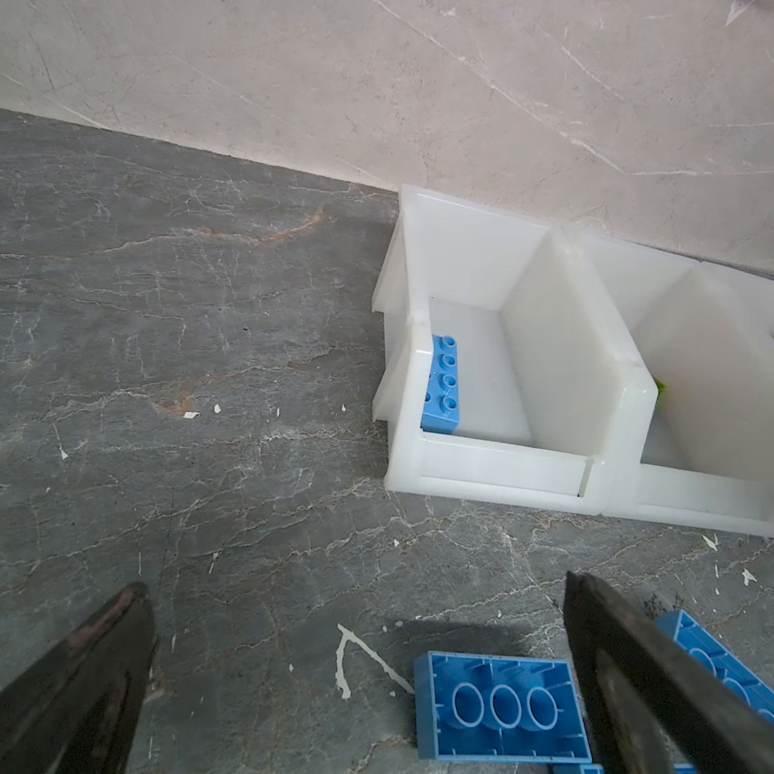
Input: If the picture were mirrored vertically, on which side of the studded blue brick seen at (738, 673) would the blue block seen at (497, 707) show up, left or right?
Output: left
Input: Does dragging the studded blue brick seen at (738, 673) leftward take it away from the middle of the image?
Output: no
